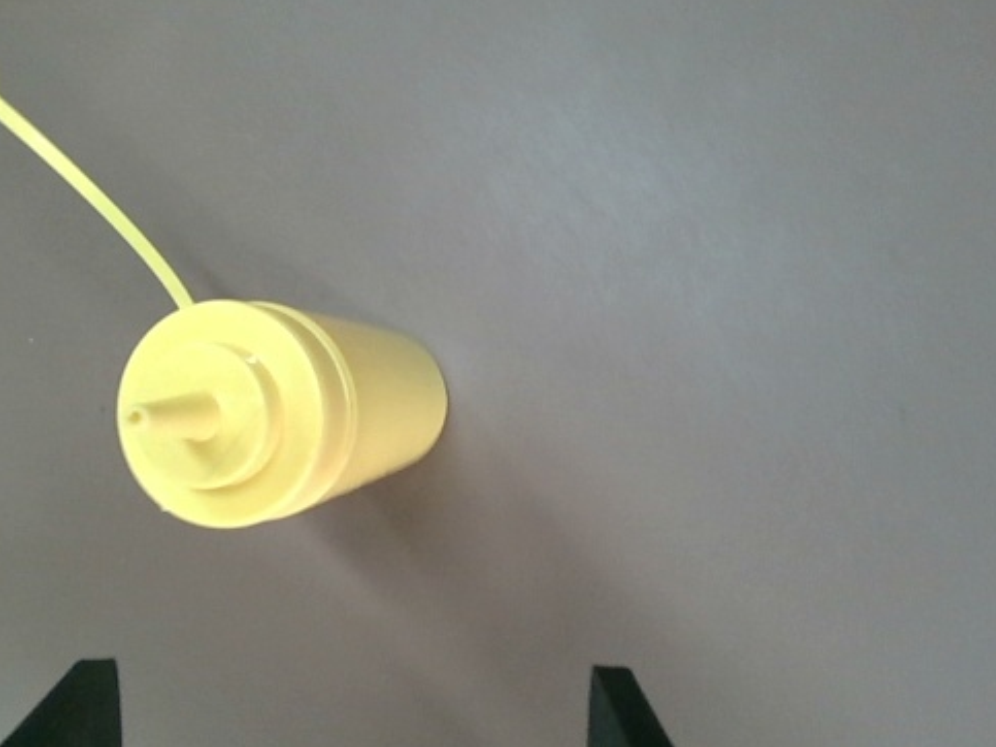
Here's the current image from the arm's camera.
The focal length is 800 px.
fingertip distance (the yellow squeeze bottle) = 7.0 centimetres
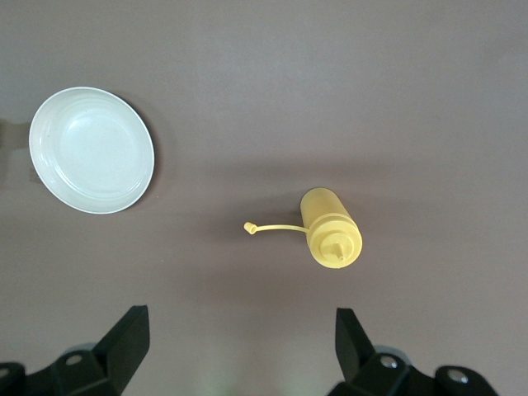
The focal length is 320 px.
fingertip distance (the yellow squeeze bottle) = 19.2 centimetres
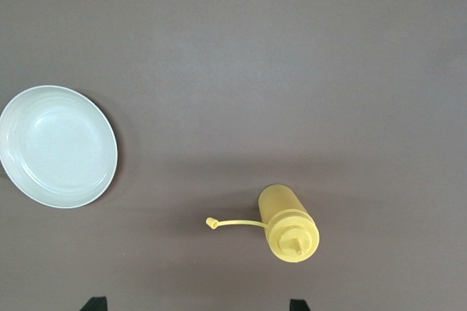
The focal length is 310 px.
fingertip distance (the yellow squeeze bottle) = 20.0 centimetres
